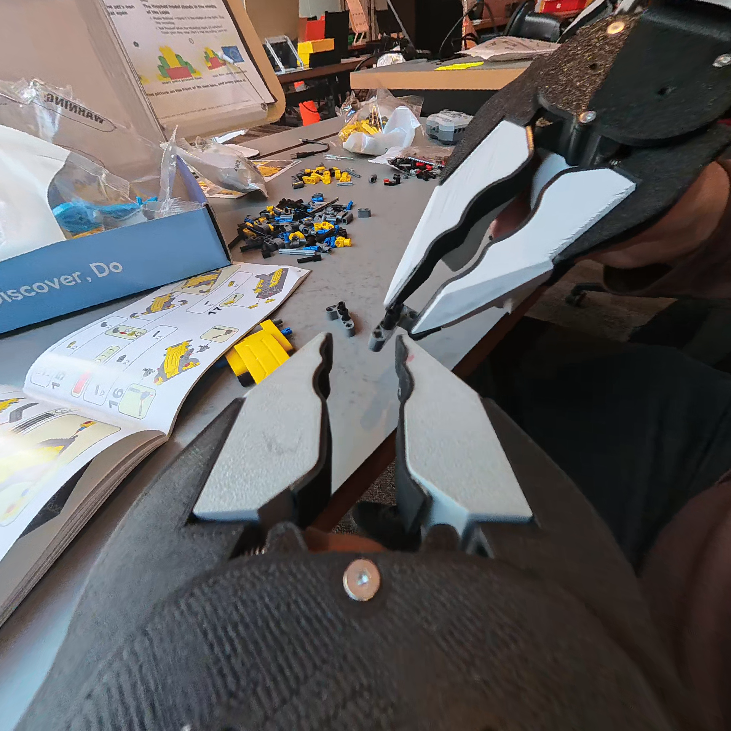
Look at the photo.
Depth to point <411, 35>, please. Give it in mm.
831 millimeters
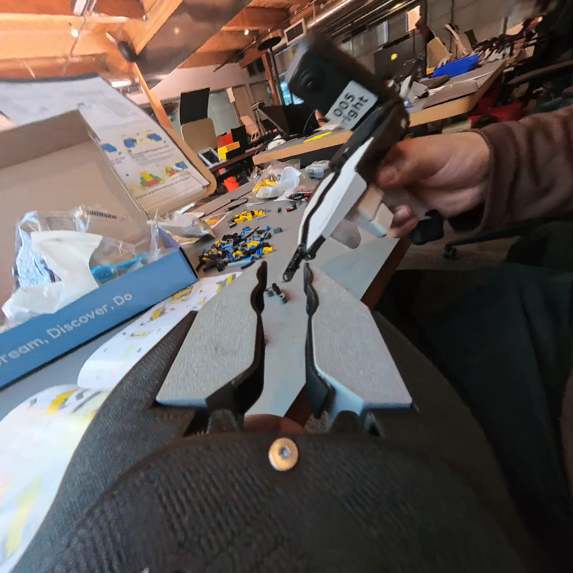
Depth to point <471, 53>, please. Give it in mm.
3126 millimeters
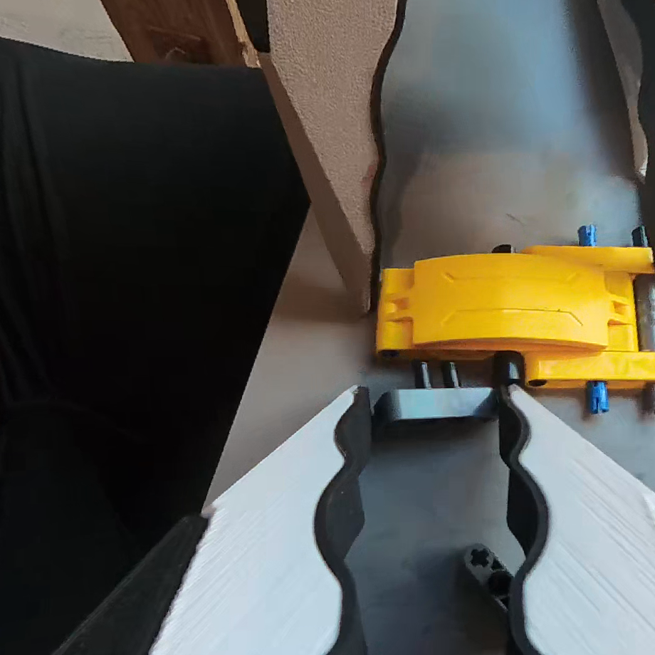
Depth to point <621, 208>, please. Give it in mm.
171 millimeters
